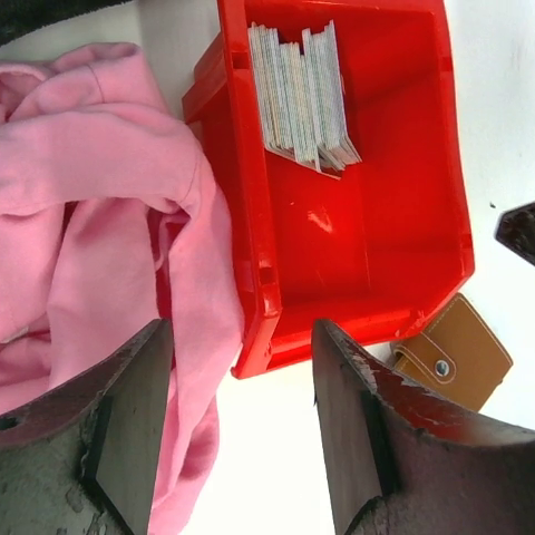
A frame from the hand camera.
Q1. quick check: the pink cloth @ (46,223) left or right of the tool tip
A1. Left.

Q2. quick check: the red bin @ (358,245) left or right of the tool tip
A2. Right.

